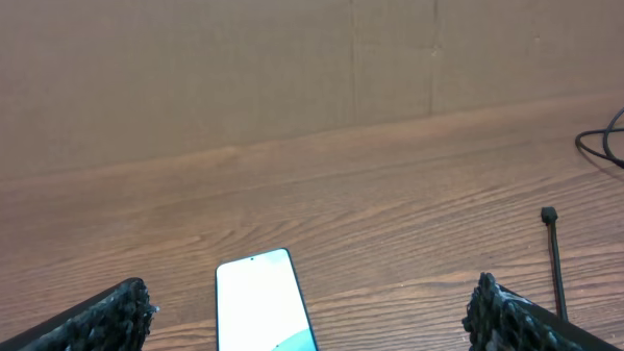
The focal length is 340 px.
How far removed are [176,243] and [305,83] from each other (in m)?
0.34

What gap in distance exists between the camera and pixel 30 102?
54.6 cm

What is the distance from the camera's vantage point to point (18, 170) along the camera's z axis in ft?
1.94

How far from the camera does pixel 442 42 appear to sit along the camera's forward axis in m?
0.59

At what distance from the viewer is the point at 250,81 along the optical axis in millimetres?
575

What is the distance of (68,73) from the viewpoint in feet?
1.75

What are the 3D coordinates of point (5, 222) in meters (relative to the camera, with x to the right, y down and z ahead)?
(-0.431, 0.066, 0.476)

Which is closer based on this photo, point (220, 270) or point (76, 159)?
point (220, 270)

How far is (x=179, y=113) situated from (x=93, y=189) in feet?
0.60

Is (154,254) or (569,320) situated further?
(154,254)

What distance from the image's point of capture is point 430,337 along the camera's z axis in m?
0.26

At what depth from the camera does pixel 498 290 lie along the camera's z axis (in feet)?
0.28

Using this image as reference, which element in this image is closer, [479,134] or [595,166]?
[595,166]

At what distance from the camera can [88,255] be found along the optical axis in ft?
1.28

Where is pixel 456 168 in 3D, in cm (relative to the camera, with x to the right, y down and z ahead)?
(20.0, -1.0, 46.5)

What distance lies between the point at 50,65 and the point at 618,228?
77.2 cm

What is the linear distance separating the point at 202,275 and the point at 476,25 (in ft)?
1.92

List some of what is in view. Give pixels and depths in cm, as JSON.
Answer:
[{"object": "plain cardboard wall", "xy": [191, 73], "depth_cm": 55.8}]
